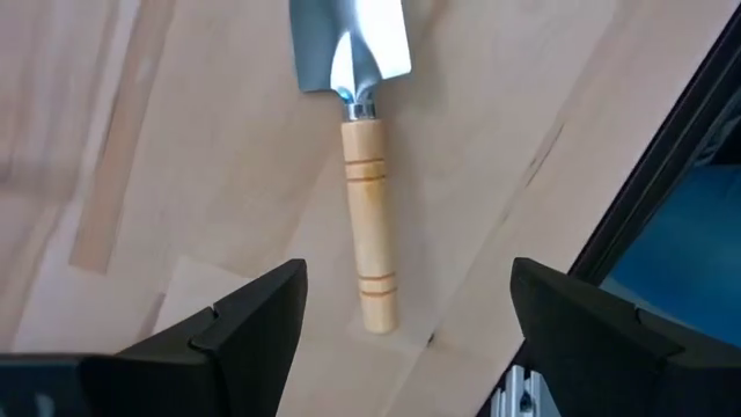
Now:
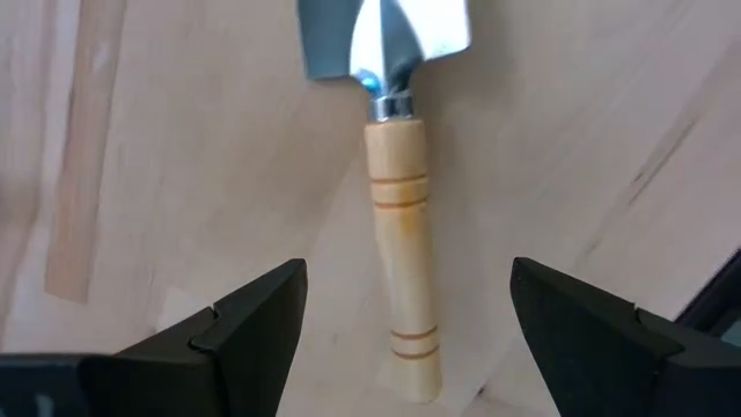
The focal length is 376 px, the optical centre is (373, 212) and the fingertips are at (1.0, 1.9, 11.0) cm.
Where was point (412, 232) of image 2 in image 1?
[375, 199]
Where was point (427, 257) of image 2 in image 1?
[386, 218]
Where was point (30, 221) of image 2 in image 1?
[66, 200]
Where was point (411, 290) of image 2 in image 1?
[374, 242]
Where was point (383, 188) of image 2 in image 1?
[354, 167]
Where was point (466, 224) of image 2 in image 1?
[414, 198]
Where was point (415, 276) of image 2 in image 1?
[377, 231]
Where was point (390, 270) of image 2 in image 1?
[359, 228]
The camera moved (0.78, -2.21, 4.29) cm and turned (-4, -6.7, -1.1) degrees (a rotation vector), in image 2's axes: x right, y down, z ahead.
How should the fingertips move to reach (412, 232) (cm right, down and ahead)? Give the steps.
In image 1: (375, 199)
Lens distortion: small
Without the rotation = (375, 199) rotated by (4, 6.7, 1.1) degrees = (420, 173)
Shift in y = 173 − 232 = -59 px
Pixels from centre = 173 − 212 = -39 px
Depth = (focal length × move down − pixels from centre × move ahead) / shift = (376 × (-2.21) − (-39) × 4.29) / (-59) = (-830.96 − (-167.31)) / (-59) = -663.65 / (-59) = 11.2 cm
Right of the camera = (x − centre x) × depth / focal length = (412 − 373) × 11.2 / 376 = 1.2 cm
Down from the camera = (y − centre y) × depth / focal length = (232 − 212) × 11.2 / 376 = 0.6 cm
Offset = (right, down, depth) − fingertips = (1.2, 0.6, 11.2) − (1.0, 1.9, 11.0) = (0.2, -1.3, 0.2) cm
Would closing now pinch that exact spot? maybe
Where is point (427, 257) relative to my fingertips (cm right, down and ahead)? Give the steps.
In image 1: (386, 218)
Lens distortion: small
Without the rotation = (386, 218) rotated by (4, 6.7, 1.1) degrees = (431, 192)
Shift in y = 192 − 257 = -65 px
Pixels from centre = 192 − 212 = -20 px
Depth = (focal length × move down − pixels from centre × move ahead) / shift = (376 × (-2.21) − (-20) × 4.29) / (-65) = (-830.96 − (-85.8)) / (-65) = -745.16 / (-65) = 11.5 cm
Right of the camera = (x − centre x) × depth / focal length = (427 − 373) × 11.5 / 376 = 1.7 cm
Down from the camera = (y − centre y) × depth / focal length = (257 − 212) × 11.5 / 376 = 1.4 cm
Offset = (right, down, depth) − fingertips = (1.7, 1.4, 11.5) − (1.0, 1.9, 11.0) = (0.7, -0.5, 0.5) cm
Would closing now pinch that exact spot? maybe
